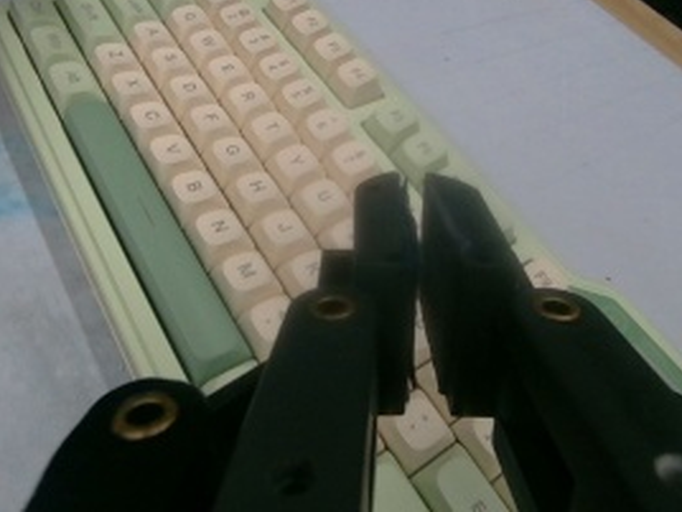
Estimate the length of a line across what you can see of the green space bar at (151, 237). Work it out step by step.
Real size ≈ 1.7 cm
Edges: (128, 251), (177, 223)
Size in the image = √((177 − 128)² + (251 − 223)²) = 56 px
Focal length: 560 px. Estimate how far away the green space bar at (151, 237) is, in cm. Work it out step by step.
Distance = focal length × real size / size in the image = 560 × 1.7 / 56 = 17.0 cm
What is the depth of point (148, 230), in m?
0.177
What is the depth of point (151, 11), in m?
0.244
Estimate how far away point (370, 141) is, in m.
0.225
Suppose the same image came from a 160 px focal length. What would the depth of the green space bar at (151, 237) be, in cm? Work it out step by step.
Distance = focal length × real size / size in the image = 160 × 1.7 / 56 = 4.9 cm
